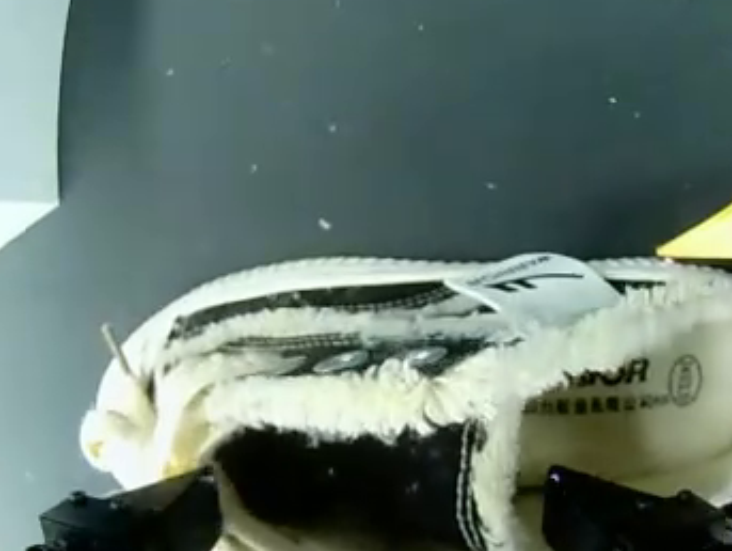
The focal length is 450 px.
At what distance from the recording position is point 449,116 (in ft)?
0.53

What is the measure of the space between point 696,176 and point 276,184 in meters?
0.17

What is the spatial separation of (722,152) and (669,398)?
96mm

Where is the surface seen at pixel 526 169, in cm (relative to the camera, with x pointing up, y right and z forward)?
(3.9, 5.7, 15.3)

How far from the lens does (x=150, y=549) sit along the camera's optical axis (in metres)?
0.07

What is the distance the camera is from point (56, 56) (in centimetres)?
22.5

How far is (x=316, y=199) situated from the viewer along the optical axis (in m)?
0.18

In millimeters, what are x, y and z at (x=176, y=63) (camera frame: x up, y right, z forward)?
(111, -97, 200)

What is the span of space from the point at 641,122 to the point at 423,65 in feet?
0.28

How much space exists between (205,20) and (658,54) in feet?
0.68

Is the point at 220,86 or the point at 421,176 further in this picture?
the point at 220,86

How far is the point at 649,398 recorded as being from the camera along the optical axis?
0.389 feet

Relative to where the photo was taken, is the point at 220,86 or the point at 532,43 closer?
the point at 532,43

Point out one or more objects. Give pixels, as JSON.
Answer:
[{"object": "tongue", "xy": [464, 468]}]

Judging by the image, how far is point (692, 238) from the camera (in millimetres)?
113

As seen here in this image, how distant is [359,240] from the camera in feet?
0.56

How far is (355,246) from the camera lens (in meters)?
0.17

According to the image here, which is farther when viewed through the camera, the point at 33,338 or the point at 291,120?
the point at 33,338
